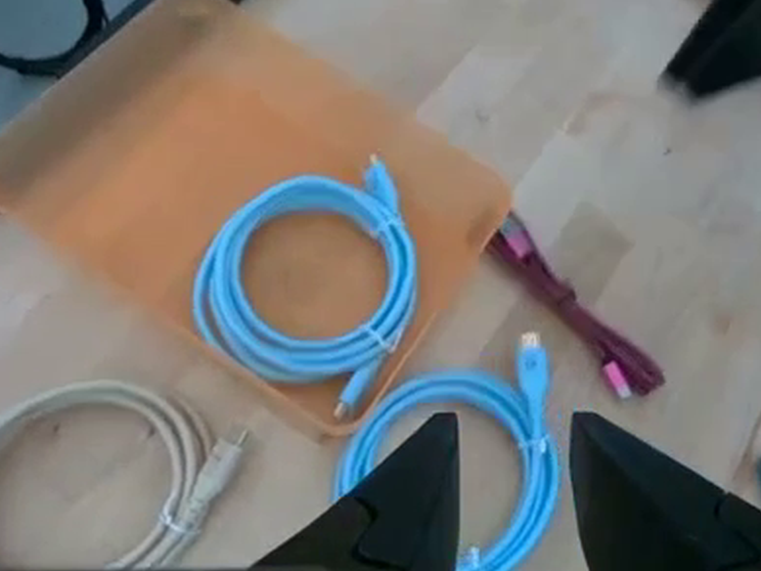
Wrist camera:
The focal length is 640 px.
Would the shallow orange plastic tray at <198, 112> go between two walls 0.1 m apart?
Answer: No.
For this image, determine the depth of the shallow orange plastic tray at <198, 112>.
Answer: Around 44.2 cm.
